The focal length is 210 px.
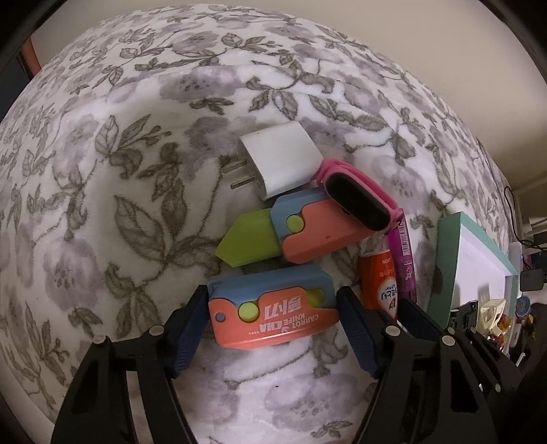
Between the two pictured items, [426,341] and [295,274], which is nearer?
[426,341]

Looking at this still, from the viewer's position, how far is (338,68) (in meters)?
0.188

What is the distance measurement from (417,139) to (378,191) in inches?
5.28

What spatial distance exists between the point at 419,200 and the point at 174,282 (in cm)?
21.7

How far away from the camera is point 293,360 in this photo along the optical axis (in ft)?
0.392

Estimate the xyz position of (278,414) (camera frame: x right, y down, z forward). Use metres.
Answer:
(0.004, 0.127, 0.108)

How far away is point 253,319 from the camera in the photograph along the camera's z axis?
0.327 ft

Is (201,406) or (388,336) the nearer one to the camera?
(388,336)

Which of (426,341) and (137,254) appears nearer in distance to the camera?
(426,341)

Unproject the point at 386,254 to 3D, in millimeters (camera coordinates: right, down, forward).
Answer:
(76, 13, 125)

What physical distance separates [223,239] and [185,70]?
172 mm

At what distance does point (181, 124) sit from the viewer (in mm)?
138

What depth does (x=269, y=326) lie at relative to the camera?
0.100m

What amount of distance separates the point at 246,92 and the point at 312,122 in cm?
6.5

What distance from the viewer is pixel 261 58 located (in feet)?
0.555

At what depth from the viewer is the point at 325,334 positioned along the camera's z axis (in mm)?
127

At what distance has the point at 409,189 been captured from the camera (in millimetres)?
165

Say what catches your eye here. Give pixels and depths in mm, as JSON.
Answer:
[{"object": "floral blanket", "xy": [102, 205], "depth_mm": 114}]
